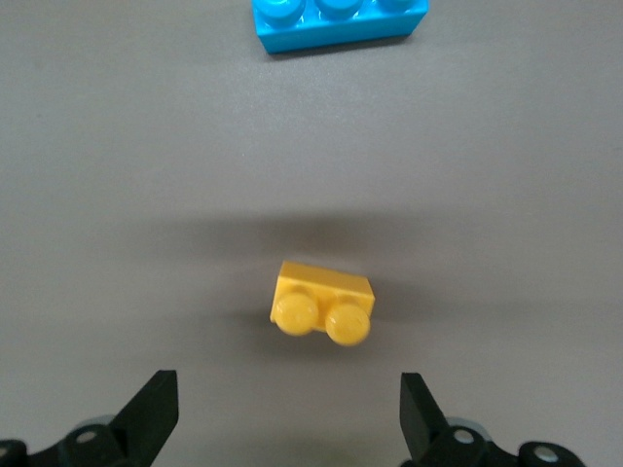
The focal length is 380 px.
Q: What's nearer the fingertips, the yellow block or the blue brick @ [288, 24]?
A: the yellow block
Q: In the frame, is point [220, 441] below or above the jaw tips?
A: below
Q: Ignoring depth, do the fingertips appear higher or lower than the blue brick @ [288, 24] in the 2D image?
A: lower
